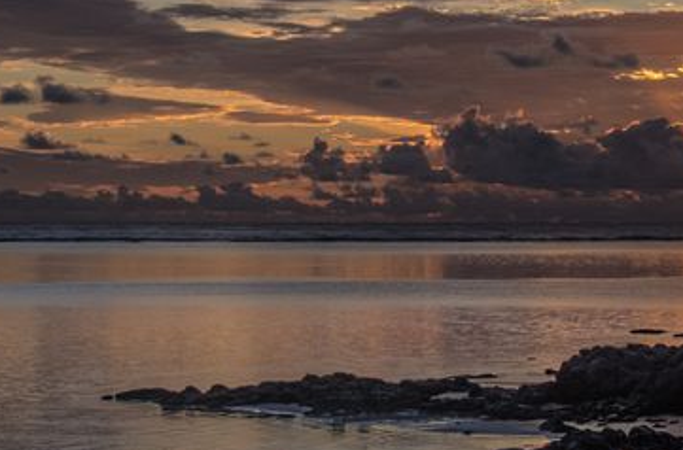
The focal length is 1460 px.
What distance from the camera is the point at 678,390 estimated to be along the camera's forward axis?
36.9 m

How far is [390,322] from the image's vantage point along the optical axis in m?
71.3

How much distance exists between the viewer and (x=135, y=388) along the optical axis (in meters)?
44.2

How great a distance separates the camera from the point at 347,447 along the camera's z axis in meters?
31.8

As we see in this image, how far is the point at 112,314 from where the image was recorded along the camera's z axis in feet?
254

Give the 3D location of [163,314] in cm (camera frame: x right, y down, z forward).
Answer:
(-947, 480, 7802)

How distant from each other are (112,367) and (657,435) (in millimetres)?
24748

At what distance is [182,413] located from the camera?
3775cm

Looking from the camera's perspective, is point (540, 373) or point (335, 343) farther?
point (335, 343)

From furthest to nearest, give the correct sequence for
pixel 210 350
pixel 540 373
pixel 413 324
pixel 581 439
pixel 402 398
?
pixel 413 324, pixel 210 350, pixel 540 373, pixel 402 398, pixel 581 439

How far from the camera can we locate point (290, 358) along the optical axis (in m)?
53.7

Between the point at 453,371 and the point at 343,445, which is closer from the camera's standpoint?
the point at 343,445

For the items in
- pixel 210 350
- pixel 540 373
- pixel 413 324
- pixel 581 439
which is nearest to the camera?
pixel 581 439

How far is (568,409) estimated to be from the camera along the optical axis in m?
37.0

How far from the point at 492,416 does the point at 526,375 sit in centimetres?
1118

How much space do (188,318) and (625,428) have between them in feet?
140

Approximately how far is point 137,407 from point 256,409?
3.54 m

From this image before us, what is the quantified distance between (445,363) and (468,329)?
15.8 metres

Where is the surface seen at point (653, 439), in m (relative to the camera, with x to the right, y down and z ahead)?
(6.41, 4.41, 29.80)

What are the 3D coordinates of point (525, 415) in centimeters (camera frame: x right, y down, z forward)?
(457, 474, 3620)

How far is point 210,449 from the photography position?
3156cm

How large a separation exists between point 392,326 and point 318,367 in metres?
18.9
